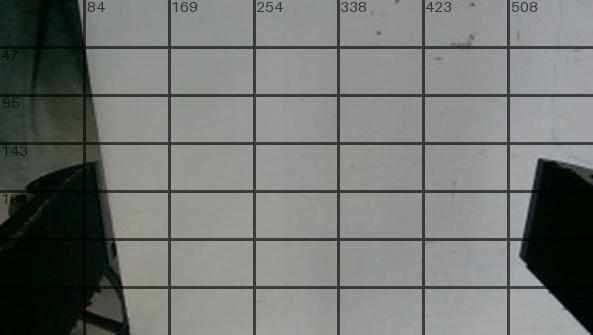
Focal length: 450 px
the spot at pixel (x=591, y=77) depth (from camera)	29.3 cm
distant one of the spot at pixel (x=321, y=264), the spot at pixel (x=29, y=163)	the spot at pixel (x=29, y=163)
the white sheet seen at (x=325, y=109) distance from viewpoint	29.0 cm
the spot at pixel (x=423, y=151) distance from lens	30.1 cm
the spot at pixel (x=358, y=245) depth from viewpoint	31.8 cm
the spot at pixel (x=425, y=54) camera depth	28.4 cm
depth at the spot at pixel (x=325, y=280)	32.4 cm
